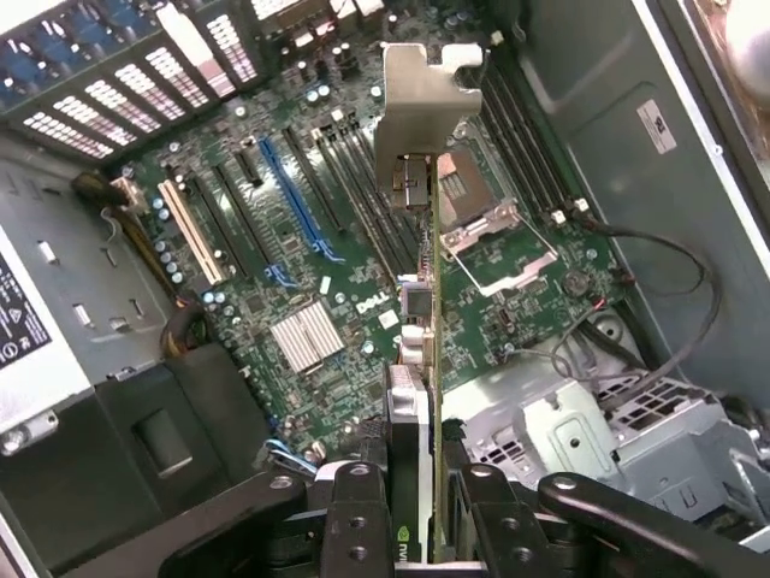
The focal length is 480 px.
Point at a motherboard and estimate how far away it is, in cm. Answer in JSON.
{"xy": [268, 222], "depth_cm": 37.1}
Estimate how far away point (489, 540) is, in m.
0.08
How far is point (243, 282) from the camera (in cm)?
37.2
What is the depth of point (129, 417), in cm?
23.5
